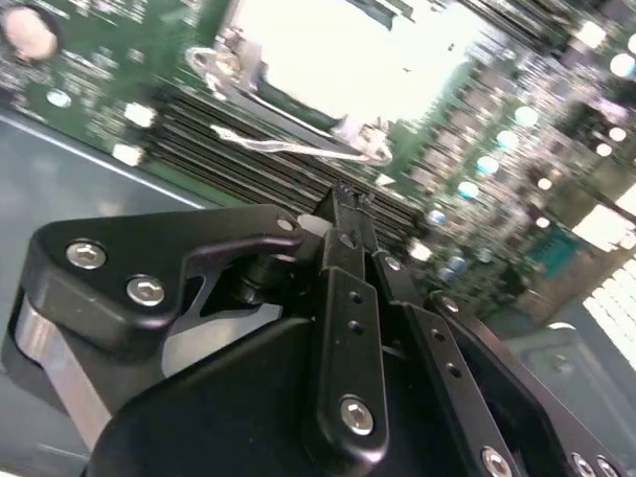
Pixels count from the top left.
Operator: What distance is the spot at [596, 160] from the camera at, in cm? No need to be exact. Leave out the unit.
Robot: 20
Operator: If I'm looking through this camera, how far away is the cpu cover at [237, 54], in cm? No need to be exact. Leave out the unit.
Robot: 17
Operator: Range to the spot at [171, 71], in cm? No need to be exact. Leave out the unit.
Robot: 18
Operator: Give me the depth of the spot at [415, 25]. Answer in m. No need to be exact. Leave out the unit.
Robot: 0.17
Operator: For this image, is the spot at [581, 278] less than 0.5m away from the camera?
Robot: Yes.
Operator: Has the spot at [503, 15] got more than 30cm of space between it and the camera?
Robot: No.
